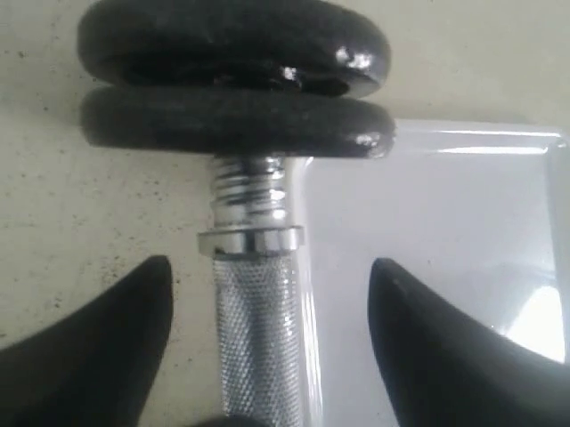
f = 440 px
Input: Quick one: depth of the chrome collar at (x=251, y=241)?
Output: Approx. 4.3 inches
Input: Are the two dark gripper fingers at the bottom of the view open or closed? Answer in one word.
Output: Open
Input: What's the range from the camera to pixel (x=194, y=332)?
Output: Approx. 6.8 inches
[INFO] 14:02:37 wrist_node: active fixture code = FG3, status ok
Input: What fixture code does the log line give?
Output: The log line gives the fixture code FG3.
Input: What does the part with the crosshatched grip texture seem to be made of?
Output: It seems to be made of shiny metal.
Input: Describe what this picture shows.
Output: A dumbbell with black plates and a silver textured handle lies on a pale speckled surface next to a whitish, clear-looking tray or lid, with dark gripper fingers in the foreground.
